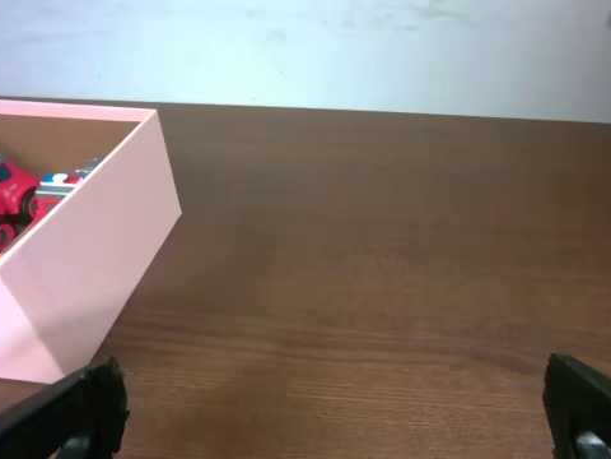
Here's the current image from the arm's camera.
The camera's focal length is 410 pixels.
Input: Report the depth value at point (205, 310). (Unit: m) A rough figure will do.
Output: 0.31 meters
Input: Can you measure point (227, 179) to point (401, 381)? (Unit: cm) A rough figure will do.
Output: 28 centimeters
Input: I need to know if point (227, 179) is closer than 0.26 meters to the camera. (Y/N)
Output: N
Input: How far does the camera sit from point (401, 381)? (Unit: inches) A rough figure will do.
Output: 10 inches
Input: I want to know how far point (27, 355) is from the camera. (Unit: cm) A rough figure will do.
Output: 24 centimeters
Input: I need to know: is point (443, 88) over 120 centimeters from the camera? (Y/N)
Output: N
